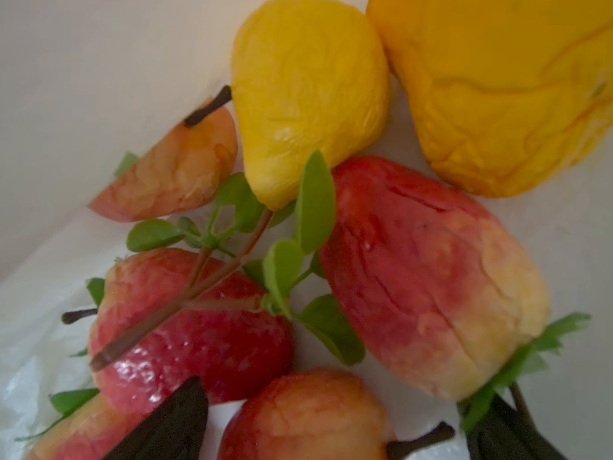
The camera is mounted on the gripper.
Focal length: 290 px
Query: Would you say the point at (x=398, y=191) sits under 2 in away from the camera?
Result: No
Query: Let me know the depth of the point at (x=465, y=35).
Result: 2.4 in
Query: I'd like to know the distance between the point at (x=343, y=423) and the point at (x=129, y=15).
Result: 9.9 in
Query: Figure out whether the point at (x=255, y=354) or the point at (x=514, y=161) is nearer the camera.
Result: The point at (x=514, y=161)
